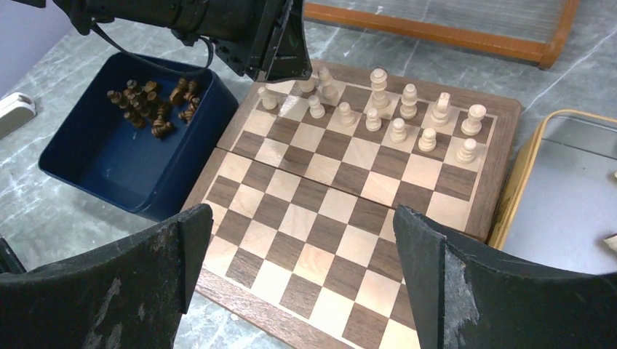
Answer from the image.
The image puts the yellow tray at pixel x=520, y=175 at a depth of 25.6cm.
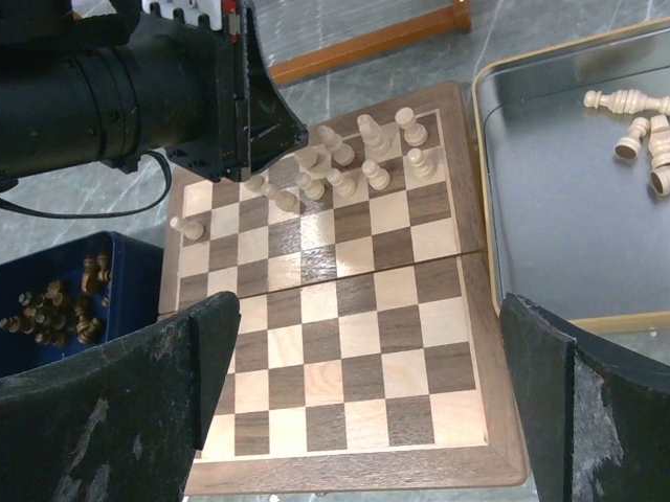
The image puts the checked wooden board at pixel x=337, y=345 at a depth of 32.9cm.
